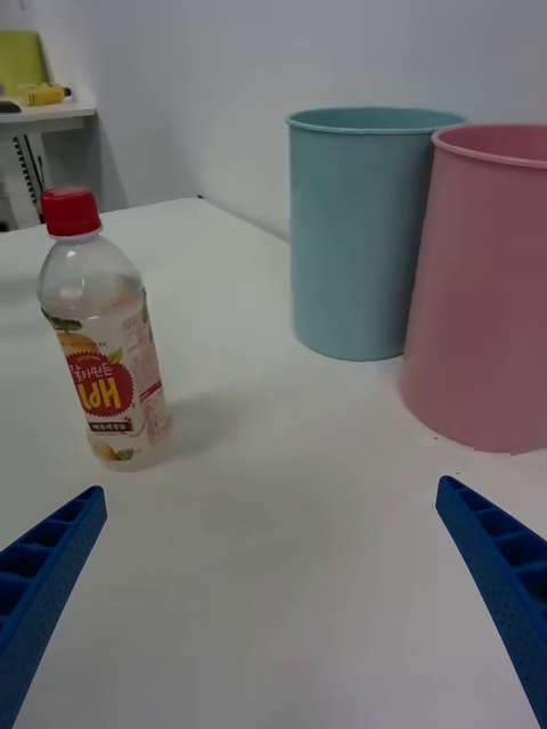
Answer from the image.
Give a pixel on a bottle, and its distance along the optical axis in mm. (103, 338), 289 millimeters
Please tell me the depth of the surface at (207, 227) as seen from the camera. 831 millimeters
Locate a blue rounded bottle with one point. I can't answer that: there isn't a blue rounded bottle in the photo.
